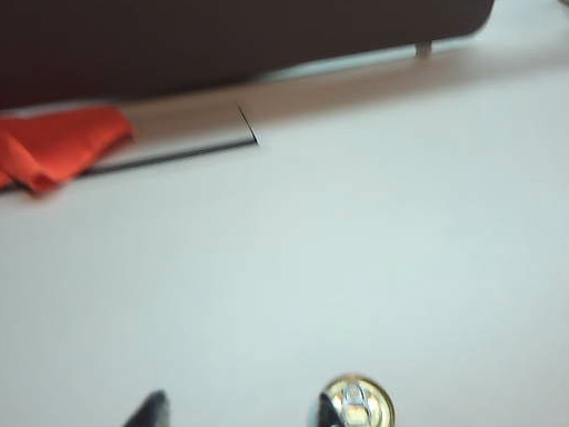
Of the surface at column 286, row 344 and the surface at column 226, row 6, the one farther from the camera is the surface at column 226, row 6.
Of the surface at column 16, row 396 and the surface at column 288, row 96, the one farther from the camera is the surface at column 288, row 96.
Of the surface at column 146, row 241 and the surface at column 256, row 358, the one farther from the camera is the surface at column 146, row 241.
